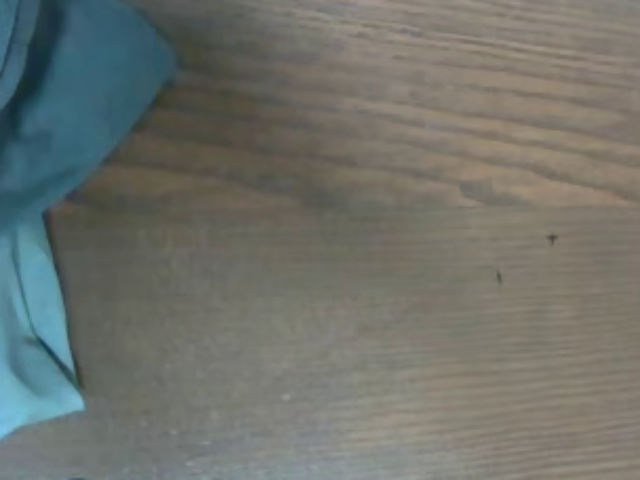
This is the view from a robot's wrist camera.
pixel <544, 335> distance from viewpoint (mm) ... 324
pixel <447, 457> depth (from camera) (mm) ... 299
pixel <371, 97> → pixel <32, 264> length (mm) ... 165
camera-nearest of pixel <573, 112> and pixel <64, 295> ... pixel <64, 295>
camera range to pixel <32, 264> (mm) ... 269
pixel <247, 285> z-depth (mm) ... 300
lens-to-pixel <371, 97> distance (mm) ... 335
true distance pixel <447, 457> to pixel <64, 295> (mm) ... 173
